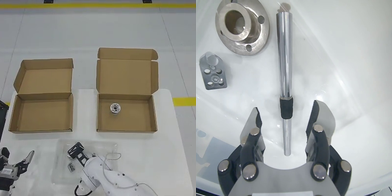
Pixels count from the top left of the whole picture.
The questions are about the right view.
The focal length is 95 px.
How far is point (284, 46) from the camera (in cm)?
10.4
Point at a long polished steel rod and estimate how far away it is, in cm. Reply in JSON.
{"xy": [284, 58], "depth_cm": 11.1}
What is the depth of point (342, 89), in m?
0.14
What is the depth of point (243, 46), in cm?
11.2
